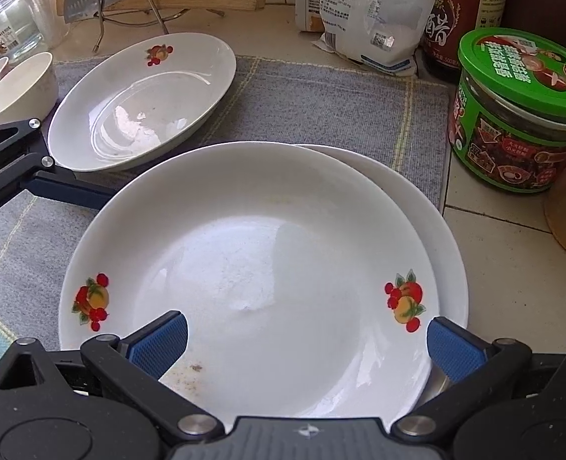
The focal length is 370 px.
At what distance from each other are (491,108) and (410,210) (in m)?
0.082

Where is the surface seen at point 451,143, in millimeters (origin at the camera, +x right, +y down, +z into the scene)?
(120, -63, 242)

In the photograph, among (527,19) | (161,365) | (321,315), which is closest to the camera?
(161,365)

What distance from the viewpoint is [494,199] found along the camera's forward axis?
0.221 meters

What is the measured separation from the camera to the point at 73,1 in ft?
1.223

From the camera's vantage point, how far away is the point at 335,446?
49mm

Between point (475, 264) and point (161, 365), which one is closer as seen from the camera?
point (161, 365)

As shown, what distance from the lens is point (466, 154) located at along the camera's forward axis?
0.225 meters

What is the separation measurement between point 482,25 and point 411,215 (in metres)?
0.180

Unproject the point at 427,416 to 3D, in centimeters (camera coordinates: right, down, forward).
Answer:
(2.5, 3.3, 5.6)

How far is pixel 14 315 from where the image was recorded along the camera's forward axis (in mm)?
227

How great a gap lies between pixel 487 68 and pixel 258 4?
0.700 ft

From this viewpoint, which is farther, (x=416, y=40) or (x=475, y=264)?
(x=416, y=40)

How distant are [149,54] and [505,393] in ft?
1.292

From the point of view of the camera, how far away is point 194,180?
0.583 feet

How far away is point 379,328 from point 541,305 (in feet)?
0.398

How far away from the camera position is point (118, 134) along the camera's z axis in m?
0.300

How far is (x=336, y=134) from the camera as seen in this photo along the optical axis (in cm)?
26.2

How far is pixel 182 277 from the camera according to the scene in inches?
6.83

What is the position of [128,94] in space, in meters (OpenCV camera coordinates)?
(-0.155, -0.133, 0.329)

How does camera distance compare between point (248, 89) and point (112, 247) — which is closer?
point (112, 247)

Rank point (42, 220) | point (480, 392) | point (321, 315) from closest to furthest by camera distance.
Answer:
point (480, 392), point (321, 315), point (42, 220)

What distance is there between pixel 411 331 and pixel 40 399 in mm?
125
